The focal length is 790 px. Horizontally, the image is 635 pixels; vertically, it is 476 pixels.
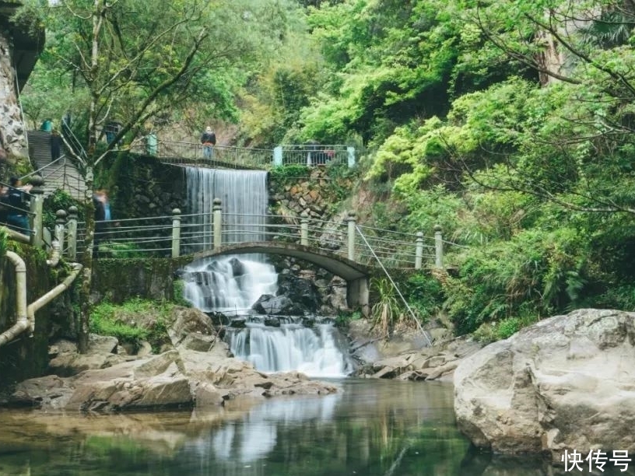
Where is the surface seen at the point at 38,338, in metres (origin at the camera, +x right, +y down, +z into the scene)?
(-3.86, 1.40, 11.03)

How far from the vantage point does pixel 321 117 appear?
27.1m

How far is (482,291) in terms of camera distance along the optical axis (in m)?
16.5

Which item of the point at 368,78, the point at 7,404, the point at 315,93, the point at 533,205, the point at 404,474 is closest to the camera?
the point at 404,474

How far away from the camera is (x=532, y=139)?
38.2 feet

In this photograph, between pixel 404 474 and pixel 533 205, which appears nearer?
pixel 404 474

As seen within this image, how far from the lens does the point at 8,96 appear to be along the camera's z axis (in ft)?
57.0

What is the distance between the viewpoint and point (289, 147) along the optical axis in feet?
98.8

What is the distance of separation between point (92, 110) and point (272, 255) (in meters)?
12.3

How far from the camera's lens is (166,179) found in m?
24.1

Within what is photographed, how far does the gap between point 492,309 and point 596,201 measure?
4985 mm

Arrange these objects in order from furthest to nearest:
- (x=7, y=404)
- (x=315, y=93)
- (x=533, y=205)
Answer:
(x=315, y=93), (x=533, y=205), (x=7, y=404)

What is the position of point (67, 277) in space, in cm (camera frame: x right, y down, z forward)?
(-382, 60, 1217)

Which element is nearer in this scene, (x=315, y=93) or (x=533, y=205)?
(x=533, y=205)

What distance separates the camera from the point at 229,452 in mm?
7268

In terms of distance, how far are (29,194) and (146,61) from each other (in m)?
8.30

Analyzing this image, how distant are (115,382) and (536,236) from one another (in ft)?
28.7

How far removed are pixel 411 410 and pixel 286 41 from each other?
25.0m

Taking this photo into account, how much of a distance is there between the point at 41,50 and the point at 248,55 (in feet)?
16.2

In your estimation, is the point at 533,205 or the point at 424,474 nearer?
the point at 424,474

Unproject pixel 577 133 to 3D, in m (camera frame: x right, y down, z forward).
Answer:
(4.12, -1.66, 12.39)

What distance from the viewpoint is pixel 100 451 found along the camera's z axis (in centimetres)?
718

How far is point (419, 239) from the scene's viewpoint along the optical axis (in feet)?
64.3
